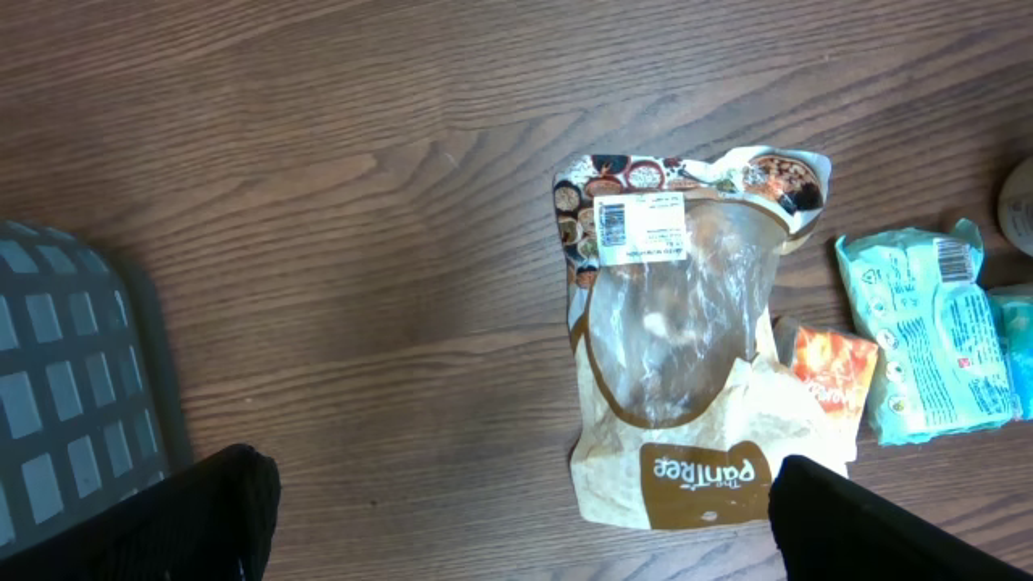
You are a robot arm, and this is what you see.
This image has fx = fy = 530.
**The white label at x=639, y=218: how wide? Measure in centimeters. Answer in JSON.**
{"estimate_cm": 4.7}

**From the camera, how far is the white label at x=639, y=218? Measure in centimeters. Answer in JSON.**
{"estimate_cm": 28.6}

